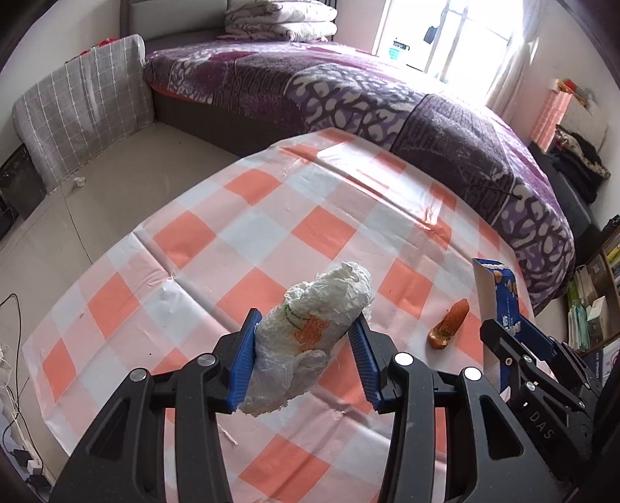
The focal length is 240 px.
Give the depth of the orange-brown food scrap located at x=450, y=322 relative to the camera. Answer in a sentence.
From the viewpoint of this photo, the orange-brown food scrap located at x=450, y=322 is 20.9 cm away.
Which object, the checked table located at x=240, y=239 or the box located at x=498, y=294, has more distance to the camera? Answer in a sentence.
Of the pair the checked table located at x=240, y=239 and the box located at x=498, y=294, the one farther out is the checked table.
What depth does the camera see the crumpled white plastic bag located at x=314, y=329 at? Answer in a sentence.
The camera sees the crumpled white plastic bag located at x=314, y=329 at a depth of 9.8 cm.
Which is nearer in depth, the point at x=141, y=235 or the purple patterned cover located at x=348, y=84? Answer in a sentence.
Weighing the point at x=141, y=235 against the purple patterned cover located at x=348, y=84 for camera distance, the nearer is the point at x=141, y=235.
